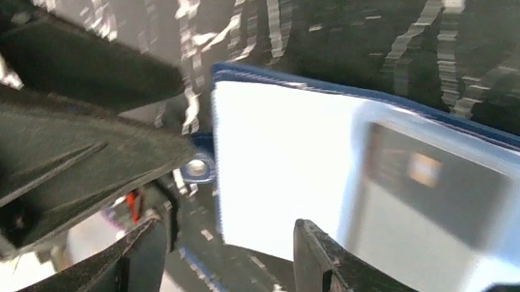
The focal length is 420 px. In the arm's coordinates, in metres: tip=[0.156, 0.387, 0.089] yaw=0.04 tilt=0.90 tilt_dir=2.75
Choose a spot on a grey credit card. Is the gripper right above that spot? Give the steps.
Grey credit card: at (456, 190)
Spot straight below the gripper: (331, 171)
Gap right in the picture ~ 0.052 m
Gap up in the picture ~ 0.013 m, ignoring height (the point only appears below the landing spot because of the viewpoint)
Picture right, in the arm's axes = (cos(yaw), sin(yaw)) = (cos(0.04), sin(0.04)) = (0.999, 0.040)
Picture up, in the arm's axes = (-sin(yaw), cos(yaw)) = (-0.040, 0.999)
Move = gap right * picture right + gap up * picture up = 0.052 * (0.999, 0.040) + 0.013 * (-0.040, 0.999) = (0.051, 0.015) m
Target = tip + move = (0.156, 0.387) + (0.051, 0.015) = (0.207, 0.402) m
Distance to move = sqrt(0.051**2 + 0.015**2) = 0.053 m
Lined up (within 0.02 m)? 0.053 >= 0.02, so no
